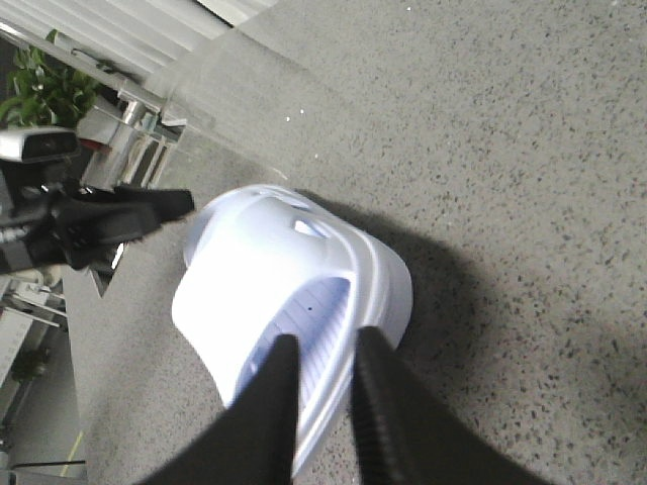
distance from camera to pixel column 490, row 379? Use centimeters. Leave out the unit.
Answer: 21.0
Say which is nearer to the lens: pixel column 341, row 87 or pixel column 611, row 212.
Answer: pixel column 611, row 212
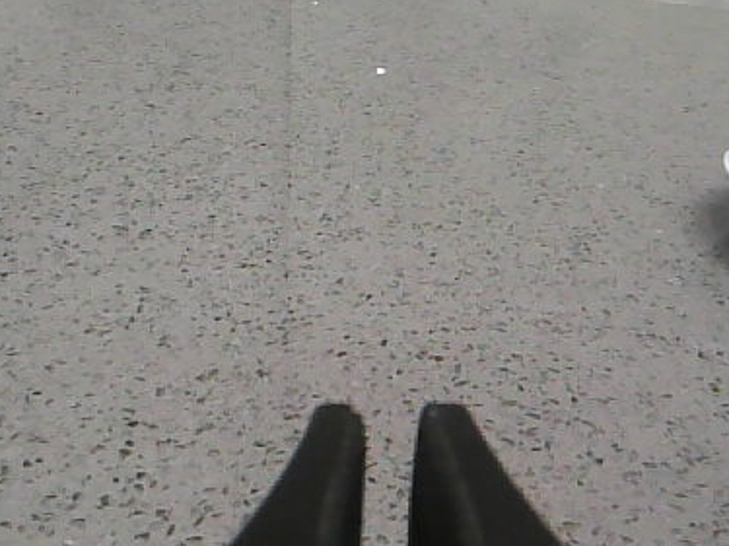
distance from camera to pixel column 582, row 146? Use centimeters. Leave out the unit.
Answer: 38.4
Say which is nearer to the lens: pixel column 459, row 2 or pixel column 24, row 117.
Answer: pixel column 24, row 117
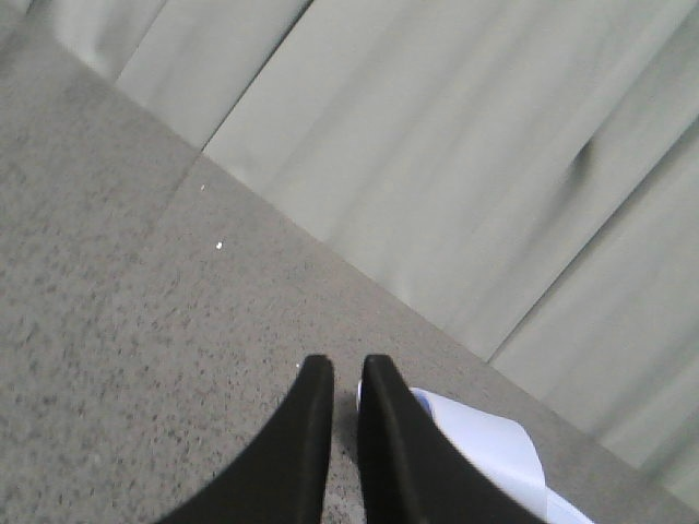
distance from camera to pixel column 415, row 451? Use centimeters. Leave out the unit.
Answer: 7.7
Say which is nearer to the lens: pixel column 658, row 329 or pixel column 284, row 250.
Answer: pixel column 284, row 250
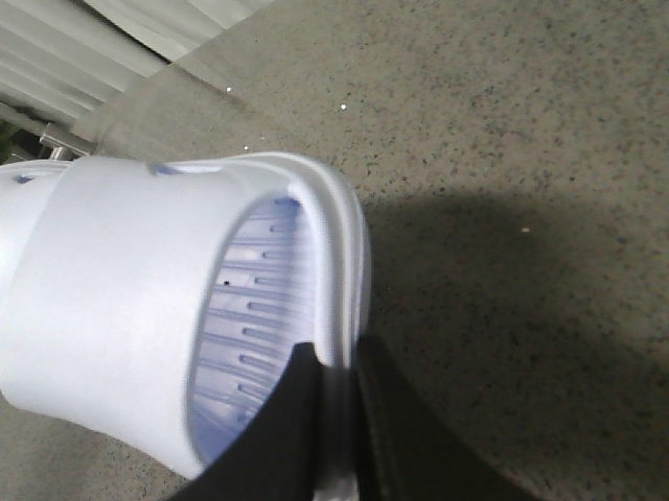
distance from camera to pixel column 40, row 481? Use centimeters. Leave out the unit.
Answer: 50.8
Say which is nearer to the lens: pixel column 457, row 468 or pixel column 190, row 346.
Answer: pixel column 457, row 468
